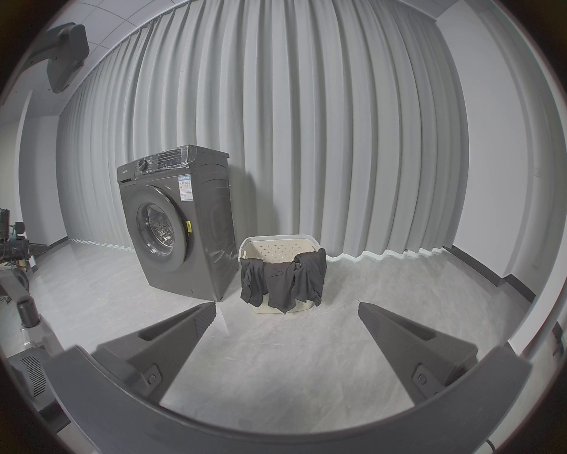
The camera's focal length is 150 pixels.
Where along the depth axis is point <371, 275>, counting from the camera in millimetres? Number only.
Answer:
1007
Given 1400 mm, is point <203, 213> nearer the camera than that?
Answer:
Yes.
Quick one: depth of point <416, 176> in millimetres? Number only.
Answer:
970
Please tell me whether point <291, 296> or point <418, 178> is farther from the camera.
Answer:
point <418, 178>
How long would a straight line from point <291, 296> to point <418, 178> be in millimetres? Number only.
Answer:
1312
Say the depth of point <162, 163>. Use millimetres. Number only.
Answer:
547
